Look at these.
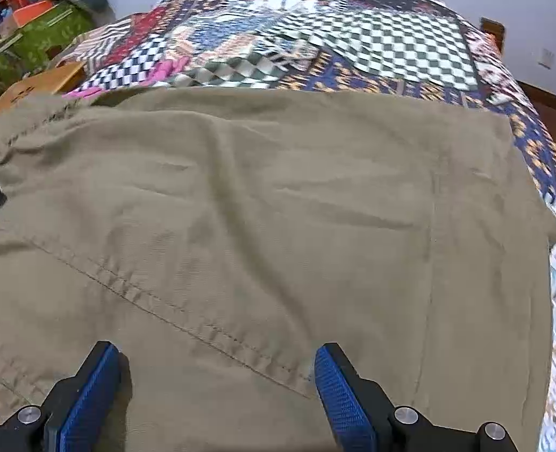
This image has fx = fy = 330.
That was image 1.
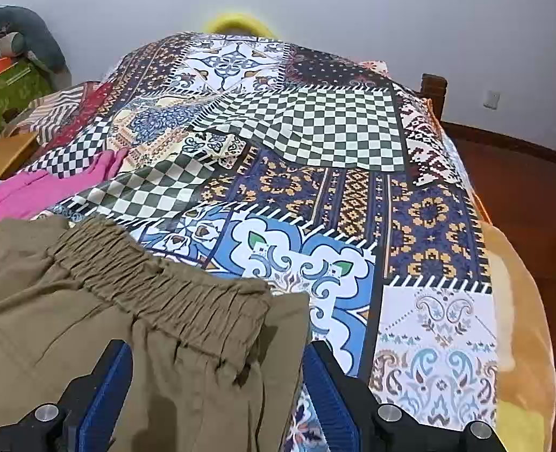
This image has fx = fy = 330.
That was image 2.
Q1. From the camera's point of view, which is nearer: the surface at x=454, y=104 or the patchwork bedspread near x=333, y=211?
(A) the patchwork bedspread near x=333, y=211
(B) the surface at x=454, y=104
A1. (A) the patchwork bedspread near x=333, y=211

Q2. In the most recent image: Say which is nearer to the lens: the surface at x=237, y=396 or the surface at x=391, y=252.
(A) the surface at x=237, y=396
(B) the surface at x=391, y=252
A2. (A) the surface at x=237, y=396

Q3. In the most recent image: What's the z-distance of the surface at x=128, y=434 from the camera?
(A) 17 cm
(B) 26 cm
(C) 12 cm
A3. (C) 12 cm

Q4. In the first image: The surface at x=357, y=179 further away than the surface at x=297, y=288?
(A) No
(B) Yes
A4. (B) Yes

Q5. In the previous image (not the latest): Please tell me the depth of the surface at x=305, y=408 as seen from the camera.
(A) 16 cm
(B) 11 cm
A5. (B) 11 cm

